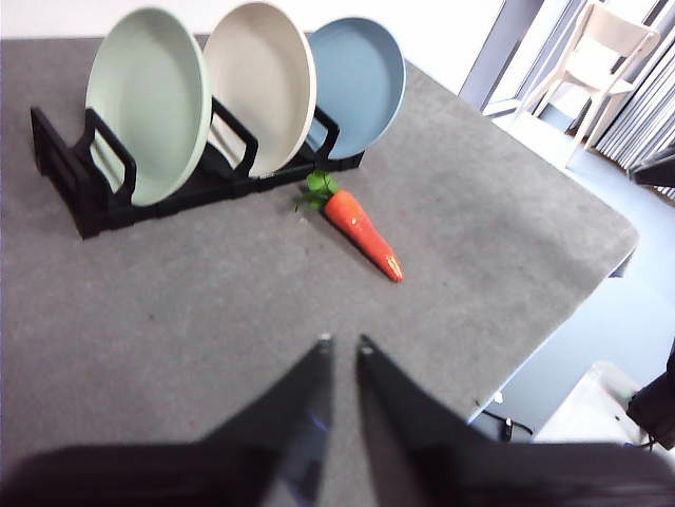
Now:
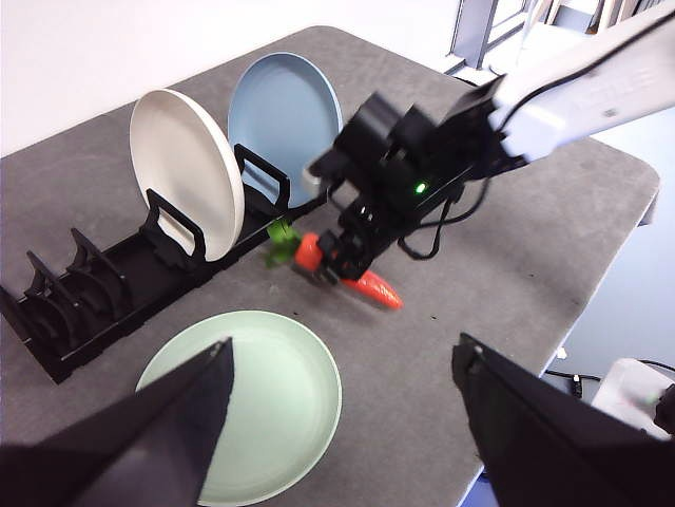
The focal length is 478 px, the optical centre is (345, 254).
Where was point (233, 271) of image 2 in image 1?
[267, 197]
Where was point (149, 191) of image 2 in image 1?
[212, 98]
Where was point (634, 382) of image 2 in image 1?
[611, 379]
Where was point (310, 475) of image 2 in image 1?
hidden
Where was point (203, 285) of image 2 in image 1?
[238, 199]
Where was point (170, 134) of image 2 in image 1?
[249, 49]
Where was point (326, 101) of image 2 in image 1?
[392, 70]
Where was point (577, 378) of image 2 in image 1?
[509, 422]
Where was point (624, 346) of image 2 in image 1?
[554, 408]
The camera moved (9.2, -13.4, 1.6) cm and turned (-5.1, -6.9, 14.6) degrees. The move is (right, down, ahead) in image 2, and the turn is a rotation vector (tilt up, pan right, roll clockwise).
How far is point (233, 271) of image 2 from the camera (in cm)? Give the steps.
In image 1: (267, 197)
Lens distortion: small
Corrected for the turn = (267, 197) rotated by (5.1, 6.9, -14.6) degrees = (307, 169)
Shift in y = 169 − 271 = -102 px
Pixels from centre = 169 − 254 = -85 px
Depth = (focal length × move down − pixels from centre × move ahead) / shift = (478 × (-13.4) − (-85) × 1.6) / (-102) = (-6405.2 − (-136)) / (-102) = -6269.2 / (-102) = 61.5 cm
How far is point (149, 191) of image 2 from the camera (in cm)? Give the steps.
In image 1: (212, 98)
Lens distortion: small
Corrected for the turn = (212, 98) rotated by (5.1, 6.9, -14.6) degrees = (229, 87)
Shift in y = 87 − 191 = -104 px
Pixels from centre = 87 − 254 = -167 px
Depth = (focal length × move down − pixels from centre × move ahead) / shift = (478 × (-13.4) − (-167) × 1.6) / (-104) = (-6405.2 − (-267.2)) / (-104) = -6138 / (-104) = 59.0 cm
